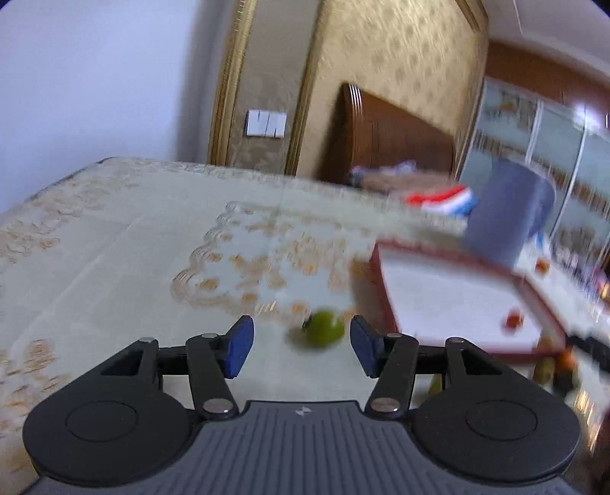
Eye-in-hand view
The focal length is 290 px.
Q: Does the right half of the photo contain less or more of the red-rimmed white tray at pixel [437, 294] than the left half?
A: More.
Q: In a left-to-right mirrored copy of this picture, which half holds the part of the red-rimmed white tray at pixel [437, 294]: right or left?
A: Left.
